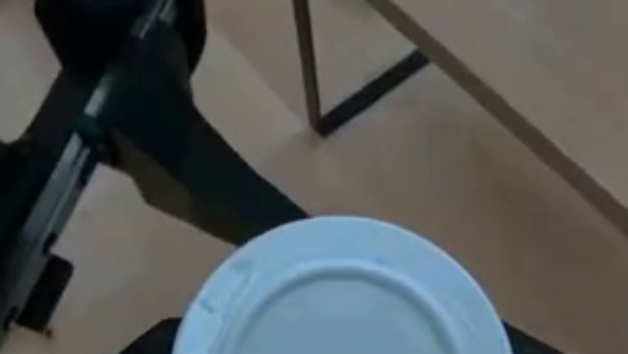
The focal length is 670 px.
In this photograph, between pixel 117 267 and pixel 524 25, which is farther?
pixel 117 267

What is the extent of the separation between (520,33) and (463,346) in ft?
0.515

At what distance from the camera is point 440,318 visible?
0.268 ft

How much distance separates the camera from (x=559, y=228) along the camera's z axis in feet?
1.119

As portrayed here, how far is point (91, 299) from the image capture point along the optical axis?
339mm

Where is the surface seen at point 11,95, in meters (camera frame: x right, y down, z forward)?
(-0.189, -0.051, 0.406)

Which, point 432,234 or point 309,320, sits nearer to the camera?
point 309,320

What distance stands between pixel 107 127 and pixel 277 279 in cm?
7.8

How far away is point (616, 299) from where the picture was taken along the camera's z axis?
1.056ft

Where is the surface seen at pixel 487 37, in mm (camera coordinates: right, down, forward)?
(54, -43, 217)

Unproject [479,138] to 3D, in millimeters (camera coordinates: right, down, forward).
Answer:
(89, -20, 369)

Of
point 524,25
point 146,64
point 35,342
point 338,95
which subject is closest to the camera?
point 146,64

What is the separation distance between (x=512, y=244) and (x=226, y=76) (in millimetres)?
189

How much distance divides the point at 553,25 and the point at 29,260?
170mm

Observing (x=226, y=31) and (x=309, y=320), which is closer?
(x=309, y=320)

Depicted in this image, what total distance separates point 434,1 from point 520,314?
16.7cm

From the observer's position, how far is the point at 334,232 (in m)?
0.088

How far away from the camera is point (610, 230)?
33.9 centimetres

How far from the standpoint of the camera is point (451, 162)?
0.363 meters

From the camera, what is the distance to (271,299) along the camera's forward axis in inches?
3.25

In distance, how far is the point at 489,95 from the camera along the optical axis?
0.695 ft

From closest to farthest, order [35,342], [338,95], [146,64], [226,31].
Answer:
[146,64]
[35,342]
[338,95]
[226,31]

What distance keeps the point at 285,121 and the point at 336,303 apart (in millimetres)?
304
